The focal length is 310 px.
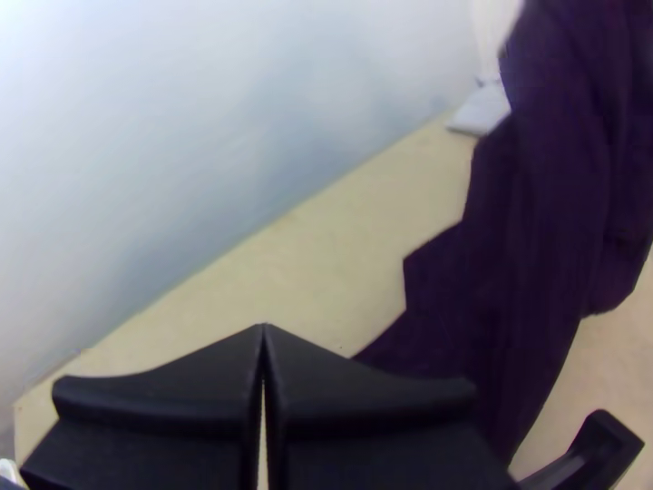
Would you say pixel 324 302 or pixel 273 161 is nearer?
pixel 324 302

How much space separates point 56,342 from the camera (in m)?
0.426

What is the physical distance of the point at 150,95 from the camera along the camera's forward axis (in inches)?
15.11

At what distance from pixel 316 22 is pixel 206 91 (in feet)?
0.855

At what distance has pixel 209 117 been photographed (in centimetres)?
46.0

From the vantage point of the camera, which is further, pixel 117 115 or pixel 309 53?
pixel 309 53

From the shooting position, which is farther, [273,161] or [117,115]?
[273,161]

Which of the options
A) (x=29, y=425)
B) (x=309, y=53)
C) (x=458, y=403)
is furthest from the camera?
(x=309, y=53)

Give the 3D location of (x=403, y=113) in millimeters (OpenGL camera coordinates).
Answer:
(206, 327, -731)

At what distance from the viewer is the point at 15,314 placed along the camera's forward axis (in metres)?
0.351

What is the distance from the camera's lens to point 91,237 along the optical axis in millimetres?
412

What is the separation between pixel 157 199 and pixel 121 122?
148mm

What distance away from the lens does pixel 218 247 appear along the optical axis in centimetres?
58.0

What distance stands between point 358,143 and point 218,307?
48.3 centimetres

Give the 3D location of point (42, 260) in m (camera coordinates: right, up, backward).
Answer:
(-0.470, -0.025, -0.363)

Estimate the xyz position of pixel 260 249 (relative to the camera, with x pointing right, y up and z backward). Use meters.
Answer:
(-0.094, -0.007, -0.441)

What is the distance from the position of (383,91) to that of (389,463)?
744 millimetres

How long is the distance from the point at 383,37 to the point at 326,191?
0.419m

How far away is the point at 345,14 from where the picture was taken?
51.6 cm

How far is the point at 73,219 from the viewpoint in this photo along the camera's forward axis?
14.94 inches

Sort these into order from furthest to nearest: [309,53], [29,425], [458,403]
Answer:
[309,53] > [29,425] > [458,403]

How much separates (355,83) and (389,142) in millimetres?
181

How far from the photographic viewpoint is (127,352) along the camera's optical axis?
1.145 ft
